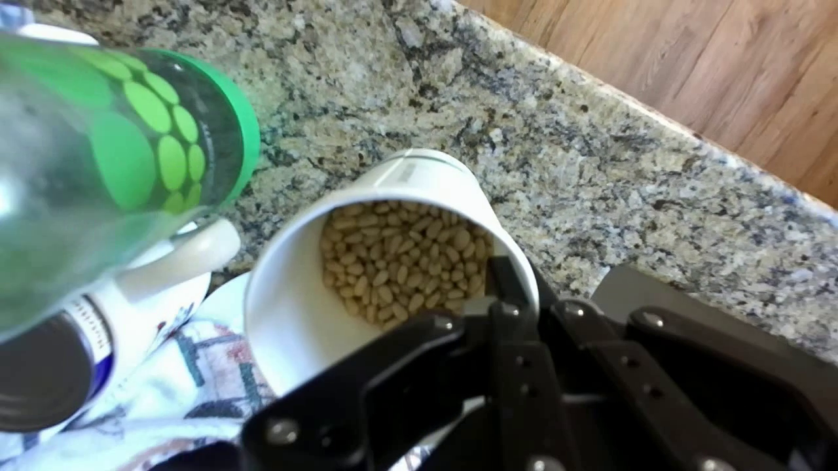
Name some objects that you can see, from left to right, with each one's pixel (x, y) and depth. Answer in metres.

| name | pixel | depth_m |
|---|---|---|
| green plastic bottle | [105, 154] | 0.142 |
| patterned cloth | [198, 388] | 0.302 |
| bean | [342, 223] | 0.196 |
| bean | [462, 237] | 0.200 |

